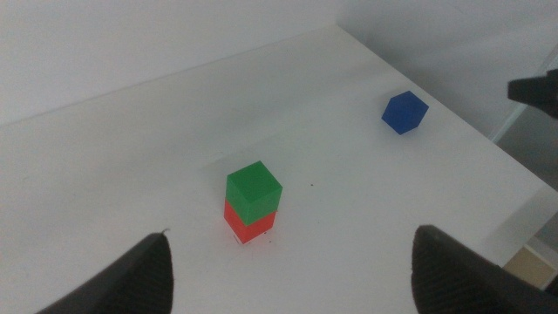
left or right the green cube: Left.
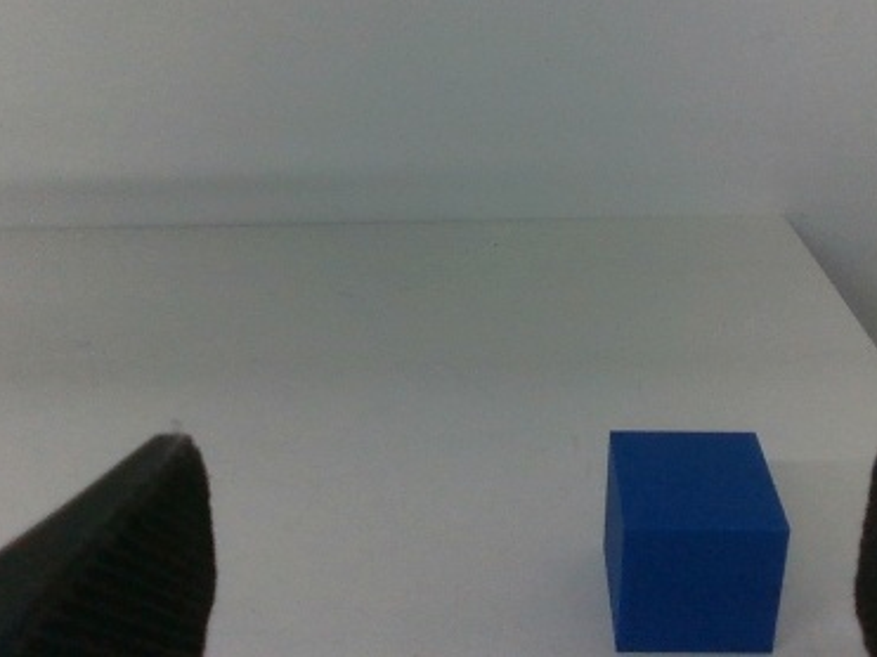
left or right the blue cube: Right.
